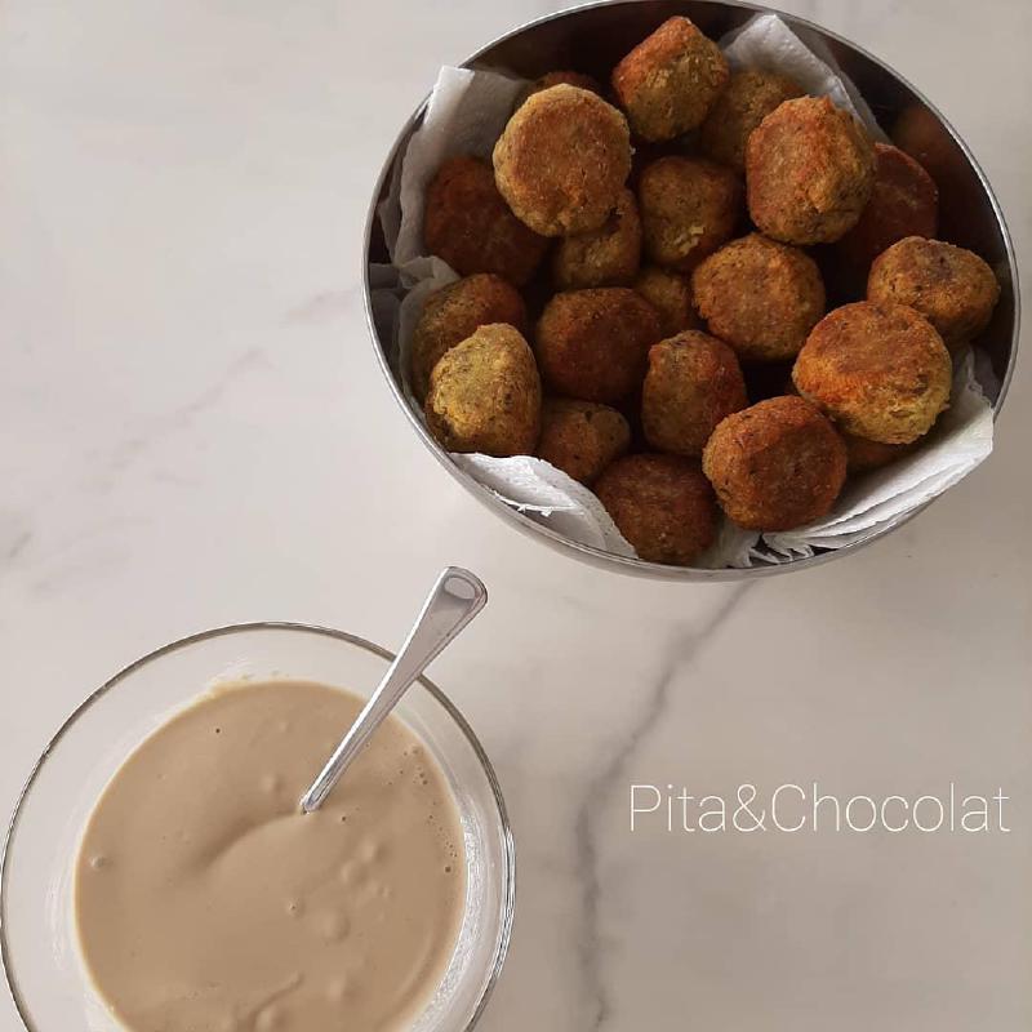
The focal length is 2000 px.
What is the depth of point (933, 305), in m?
0.565
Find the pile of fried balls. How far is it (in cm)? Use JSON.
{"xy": [692, 296], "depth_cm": 59.6}
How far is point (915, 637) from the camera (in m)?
0.622
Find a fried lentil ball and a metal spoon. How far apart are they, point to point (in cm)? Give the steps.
Fried lentil ball: at (876, 370), depth ~ 55.1 cm
Metal spoon: at (406, 670), depth ~ 55.4 cm
Offset in the image plane ~ 15.4 cm
Depth offset = 55.4 - 55.1 = 0.3 cm
Distance = sqrt(offset in the image plane**2 + depth offset**2) = sqrt(15.4**2 + 0.3**2) = 15.4 cm
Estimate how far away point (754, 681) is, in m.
0.615
